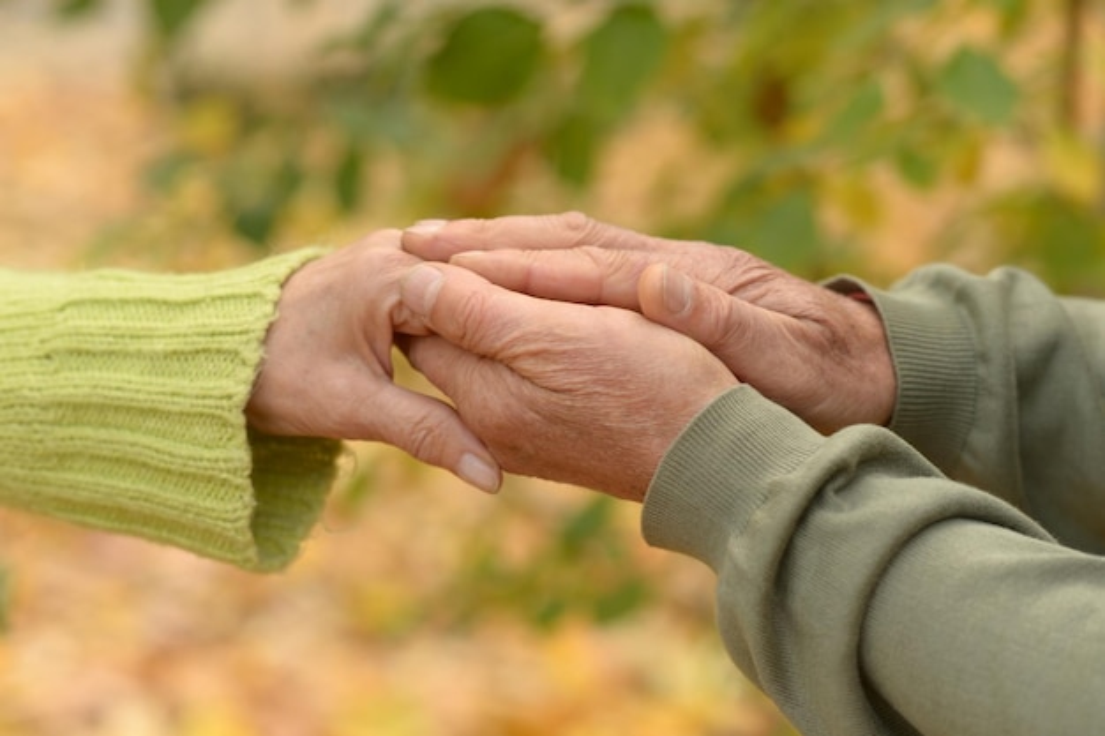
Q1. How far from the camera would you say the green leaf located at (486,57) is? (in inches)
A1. 41.7

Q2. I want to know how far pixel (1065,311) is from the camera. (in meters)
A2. 0.834

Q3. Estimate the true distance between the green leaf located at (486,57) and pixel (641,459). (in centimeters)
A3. 36.0

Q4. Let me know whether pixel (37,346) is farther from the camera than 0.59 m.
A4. Yes

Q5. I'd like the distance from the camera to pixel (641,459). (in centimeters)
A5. 75.2

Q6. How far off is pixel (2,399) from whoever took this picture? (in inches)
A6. 33.7

